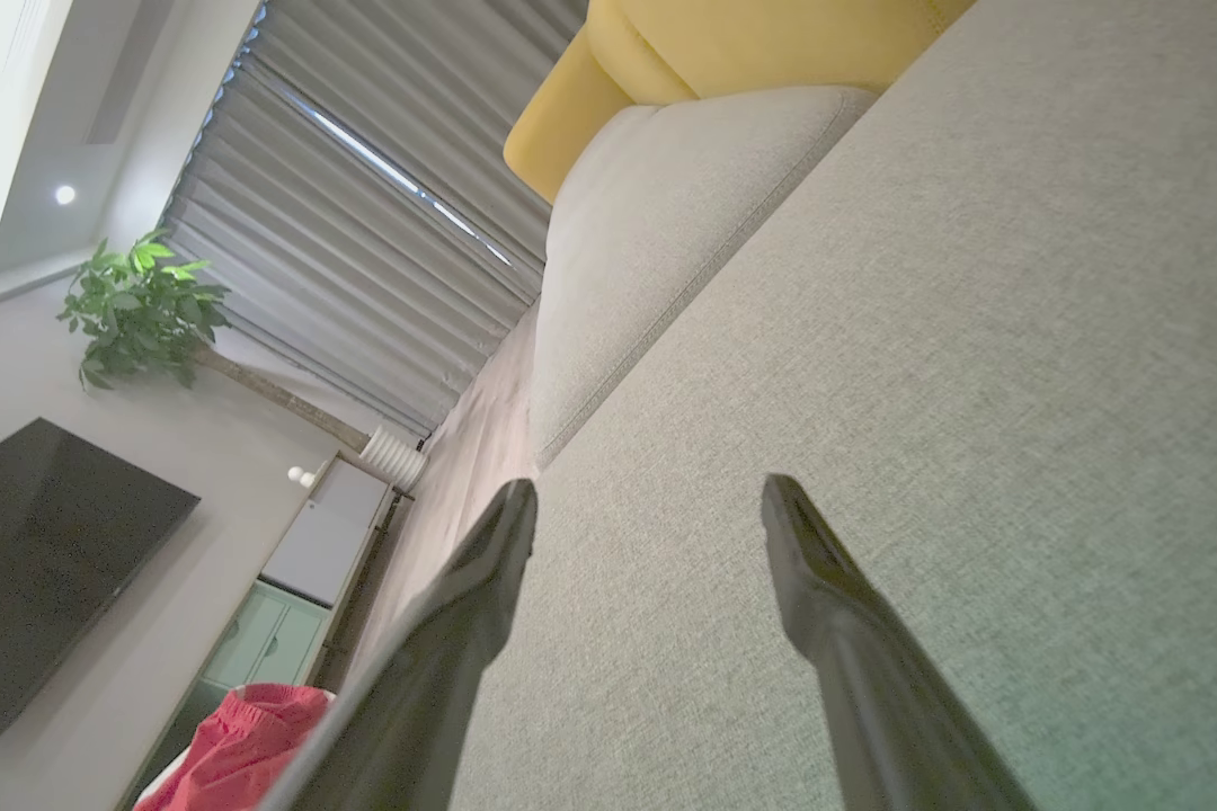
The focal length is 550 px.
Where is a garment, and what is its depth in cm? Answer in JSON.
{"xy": [238, 750], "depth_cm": 40.7}
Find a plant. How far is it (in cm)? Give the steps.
Location: (139, 310)
Endpoints: (63, 310), (224, 306)
Span in pixels = √((224 − 63)² + (310 − 306)²) = 161 px
Physical span ≈ 76.2 cm
Depth = focal length × physical span ÷ span in pixels = 550 × 76.2 ÷ 161 = 260.3 cm
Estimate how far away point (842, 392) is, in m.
0.22
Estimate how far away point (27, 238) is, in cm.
269.7
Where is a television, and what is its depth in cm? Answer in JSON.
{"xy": [24, 573], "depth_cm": 187.5}
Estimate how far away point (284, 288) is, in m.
3.56
